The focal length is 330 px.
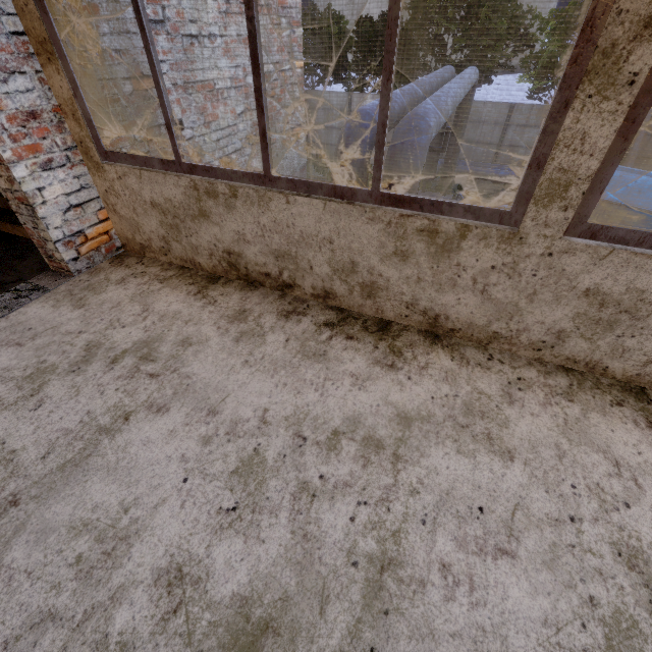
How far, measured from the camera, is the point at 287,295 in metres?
2.62

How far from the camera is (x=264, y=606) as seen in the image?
1.20 metres

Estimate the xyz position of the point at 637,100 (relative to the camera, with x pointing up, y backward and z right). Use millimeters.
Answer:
(881, -1273, 1216)

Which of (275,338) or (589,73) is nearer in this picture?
(589,73)

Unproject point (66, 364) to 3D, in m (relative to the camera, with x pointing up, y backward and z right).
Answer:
(-0.24, -2.07, -1.65)

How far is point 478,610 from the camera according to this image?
1193 mm

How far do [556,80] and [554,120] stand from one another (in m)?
26.0

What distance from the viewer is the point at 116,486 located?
1.51 metres

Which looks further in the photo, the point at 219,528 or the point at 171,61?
the point at 171,61

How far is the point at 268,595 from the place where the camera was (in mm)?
1223

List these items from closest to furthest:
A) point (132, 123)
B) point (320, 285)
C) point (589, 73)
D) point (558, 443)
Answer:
point (589, 73)
point (558, 443)
point (320, 285)
point (132, 123)

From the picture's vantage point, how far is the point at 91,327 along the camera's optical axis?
7.64 ft

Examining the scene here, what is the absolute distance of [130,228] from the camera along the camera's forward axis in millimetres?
2916

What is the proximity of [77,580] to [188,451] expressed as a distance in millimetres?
582

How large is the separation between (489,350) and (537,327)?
0.31 meters

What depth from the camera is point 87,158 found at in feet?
8.50

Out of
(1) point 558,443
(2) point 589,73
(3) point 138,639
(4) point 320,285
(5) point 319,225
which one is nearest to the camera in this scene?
(3) point 138,639

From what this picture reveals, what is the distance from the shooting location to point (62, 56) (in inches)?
83.7

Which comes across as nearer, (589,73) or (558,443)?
(589,73)

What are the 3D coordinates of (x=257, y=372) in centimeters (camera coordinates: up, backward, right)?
(-29, -203, -43)

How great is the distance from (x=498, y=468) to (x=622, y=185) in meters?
14.5

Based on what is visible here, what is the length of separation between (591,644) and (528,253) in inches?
63.9

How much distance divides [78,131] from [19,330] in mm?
1532
